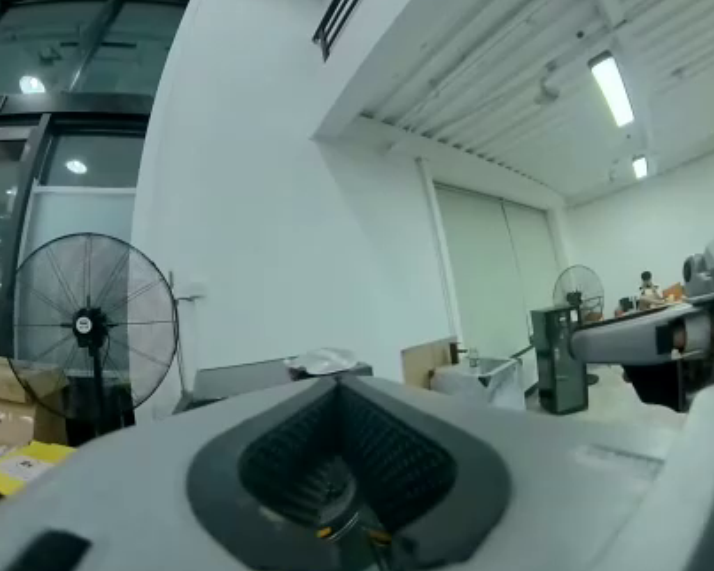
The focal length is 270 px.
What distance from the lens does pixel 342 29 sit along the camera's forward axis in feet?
5.21

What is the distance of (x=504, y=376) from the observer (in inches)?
67.14

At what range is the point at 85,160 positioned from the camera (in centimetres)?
121.5

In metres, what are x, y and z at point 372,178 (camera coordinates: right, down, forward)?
(0.141, -0.864, 2.054)

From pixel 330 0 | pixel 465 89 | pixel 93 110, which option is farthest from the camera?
pixel 330 0

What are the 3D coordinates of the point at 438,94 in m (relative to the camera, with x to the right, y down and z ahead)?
(0.688, -1.485, 1.783)

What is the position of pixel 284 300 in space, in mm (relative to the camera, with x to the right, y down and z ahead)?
(-428, 95, 1552)

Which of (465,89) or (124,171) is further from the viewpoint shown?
(465,89)

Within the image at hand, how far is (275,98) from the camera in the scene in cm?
167.1

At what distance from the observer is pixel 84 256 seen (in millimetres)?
814

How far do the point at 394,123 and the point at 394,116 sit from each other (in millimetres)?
102

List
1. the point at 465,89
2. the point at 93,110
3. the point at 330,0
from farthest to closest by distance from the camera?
the point at 330,0, the point at 465,89, the point at 93,110

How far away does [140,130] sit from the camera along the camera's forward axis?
4.609ft

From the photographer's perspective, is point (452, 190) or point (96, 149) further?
point (452, 190)

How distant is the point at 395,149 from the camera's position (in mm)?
2241

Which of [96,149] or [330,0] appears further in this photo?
[330,0]

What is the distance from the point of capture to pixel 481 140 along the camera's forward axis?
2.54 metres

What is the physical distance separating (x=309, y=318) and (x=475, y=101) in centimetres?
223.4

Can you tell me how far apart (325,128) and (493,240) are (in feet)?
8.28

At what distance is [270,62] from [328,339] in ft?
7.32

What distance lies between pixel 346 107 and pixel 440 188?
1.56m

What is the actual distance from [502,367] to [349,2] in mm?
3012

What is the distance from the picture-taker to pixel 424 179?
2.39 m
